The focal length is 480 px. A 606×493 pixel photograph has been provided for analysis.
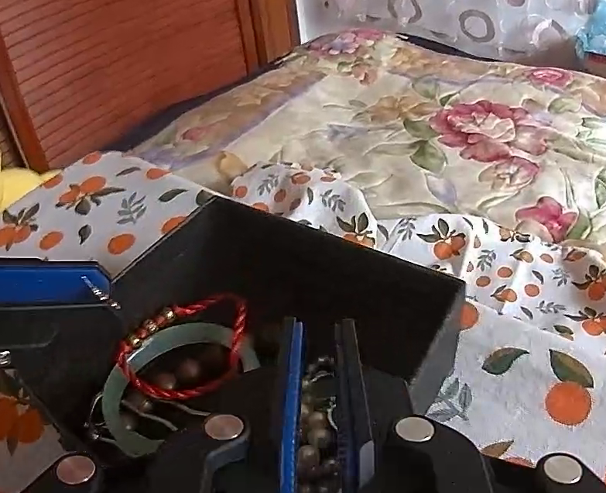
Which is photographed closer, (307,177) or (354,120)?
(307,177)

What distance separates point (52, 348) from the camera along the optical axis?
0.12m

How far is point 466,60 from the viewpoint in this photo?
1.20m

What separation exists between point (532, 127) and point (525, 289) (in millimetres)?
502

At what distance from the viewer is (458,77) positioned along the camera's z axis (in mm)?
1124

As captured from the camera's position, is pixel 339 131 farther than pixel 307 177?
Yes

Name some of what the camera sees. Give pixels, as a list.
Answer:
- red cord bracelet (237,325)
- green jade bangle (111,408)

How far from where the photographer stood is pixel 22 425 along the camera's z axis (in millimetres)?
204

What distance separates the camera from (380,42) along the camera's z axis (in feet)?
4.12

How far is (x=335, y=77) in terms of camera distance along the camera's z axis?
1.14 meters

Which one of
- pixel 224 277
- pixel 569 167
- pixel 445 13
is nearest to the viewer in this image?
pixel 224 277

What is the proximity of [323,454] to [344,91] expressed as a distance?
1.05 metres

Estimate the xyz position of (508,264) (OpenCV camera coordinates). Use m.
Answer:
(0.277, 0.027, 0.603)

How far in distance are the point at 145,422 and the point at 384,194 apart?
25.35 inches

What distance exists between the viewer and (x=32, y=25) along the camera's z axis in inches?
29.03

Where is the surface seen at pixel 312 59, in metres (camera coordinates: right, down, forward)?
(0.023, -0.503, 1.220)

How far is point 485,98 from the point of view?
1.03 m

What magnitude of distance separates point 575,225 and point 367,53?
79.0cm
